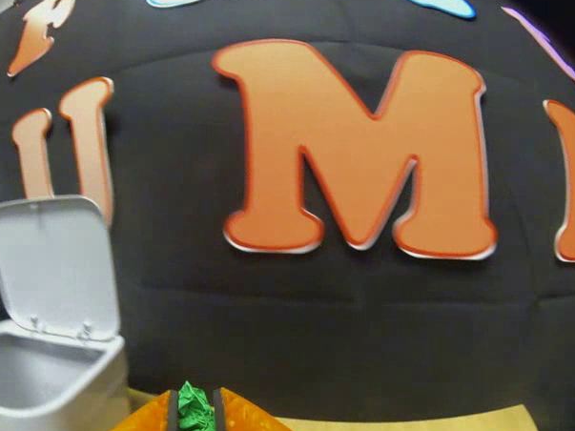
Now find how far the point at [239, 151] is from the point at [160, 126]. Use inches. 4.8 inches
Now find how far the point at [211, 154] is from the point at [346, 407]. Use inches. 20.7 inches
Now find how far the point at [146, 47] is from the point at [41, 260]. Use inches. 16.2 inches
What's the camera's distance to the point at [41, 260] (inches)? 11.4 inches
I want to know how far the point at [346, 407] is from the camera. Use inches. 17.6 inches
